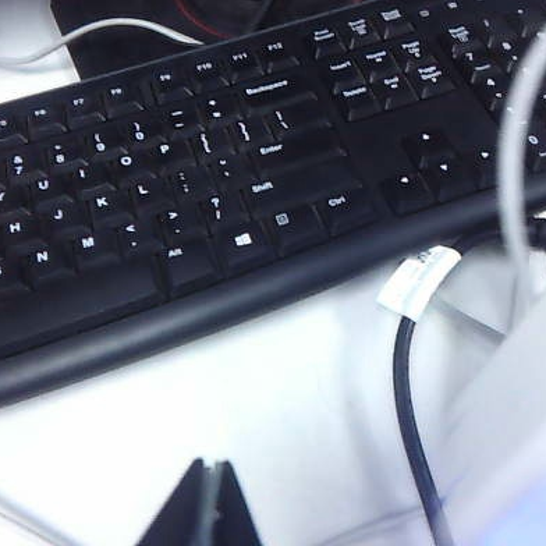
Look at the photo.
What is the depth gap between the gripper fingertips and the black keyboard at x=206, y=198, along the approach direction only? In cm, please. 17.9 cm
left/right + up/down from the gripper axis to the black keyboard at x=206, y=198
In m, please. 0.022 m left; 0.048 m down
